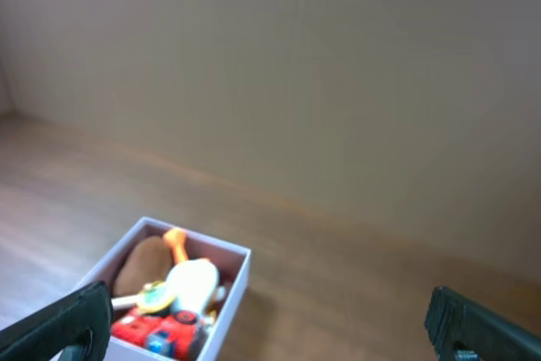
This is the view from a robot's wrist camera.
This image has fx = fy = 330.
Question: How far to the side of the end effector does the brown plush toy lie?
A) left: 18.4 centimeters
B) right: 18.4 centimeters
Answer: A) left: 18.4 centimeters

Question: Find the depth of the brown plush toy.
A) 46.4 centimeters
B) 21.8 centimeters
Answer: A) 46.4 centimeters

